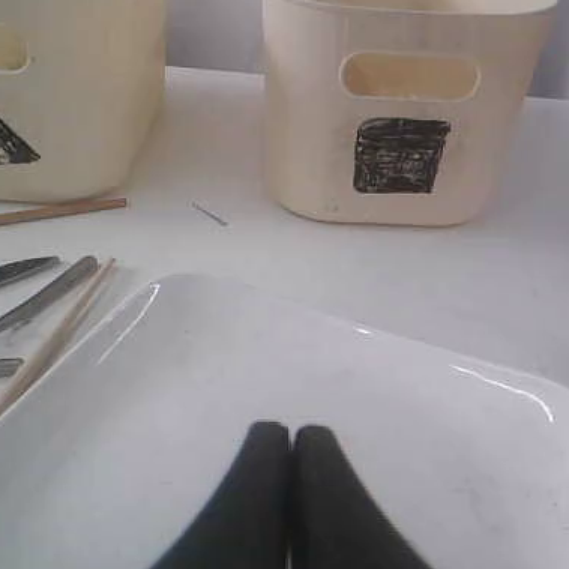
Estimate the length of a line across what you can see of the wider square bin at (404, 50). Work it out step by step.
Actual size: about 16.2 cm
Edges: (266, 85), (527, 85)
Size in pixels = 527 - 266 = 261 px
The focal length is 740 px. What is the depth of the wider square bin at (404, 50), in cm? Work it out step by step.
Depth = focal length * actual size / size in pixels = 740 * 16.2 / 261 = 45.9 cm
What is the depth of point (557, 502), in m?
0.317
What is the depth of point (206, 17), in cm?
76.9
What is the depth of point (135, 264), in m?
0.464
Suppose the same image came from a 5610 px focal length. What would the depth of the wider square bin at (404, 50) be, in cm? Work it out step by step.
Depth = focal length * actual size / size in pixels = 5610 * 16.2 / 261 = 348.2 cm
